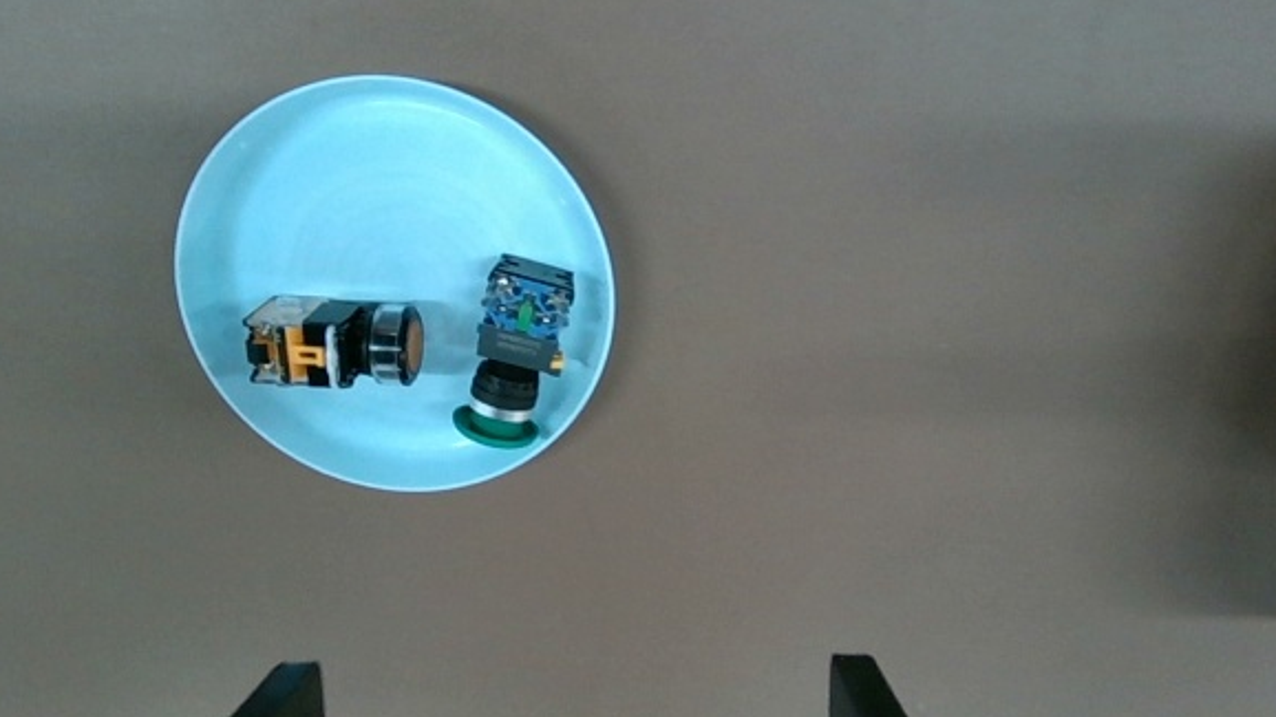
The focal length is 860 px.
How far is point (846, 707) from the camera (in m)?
0.135
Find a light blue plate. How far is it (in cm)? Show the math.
Position in the image: (376, 188)
Endpoints: (195, 183), (594, 383)
Apparent size = sqrt((594 - 195)**2 + (383 - 183)**2) = 446 px
Actual size ~ 18.4 cm
Distance = focal length * actual size / apparent size = 860 * 18.4 / 446 = 35.5 cm
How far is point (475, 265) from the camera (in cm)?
37.6
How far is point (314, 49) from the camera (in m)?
0.344
